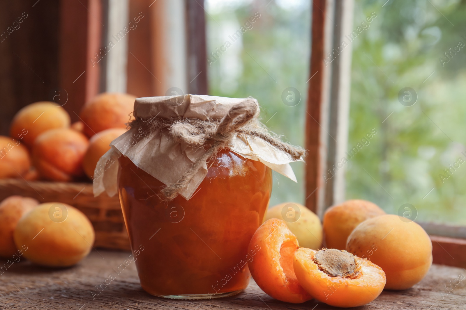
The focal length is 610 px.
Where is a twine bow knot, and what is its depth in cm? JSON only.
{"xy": [216, 138], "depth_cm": 33.5}
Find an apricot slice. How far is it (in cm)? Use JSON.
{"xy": [337, 276], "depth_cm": 32.1}
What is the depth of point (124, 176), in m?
0.350
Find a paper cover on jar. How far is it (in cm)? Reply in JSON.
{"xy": [180, 153], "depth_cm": 33.5}
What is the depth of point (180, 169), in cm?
33.0
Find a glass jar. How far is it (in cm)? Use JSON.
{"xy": [195, 227], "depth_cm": 33.8}
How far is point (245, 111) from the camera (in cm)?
32.8
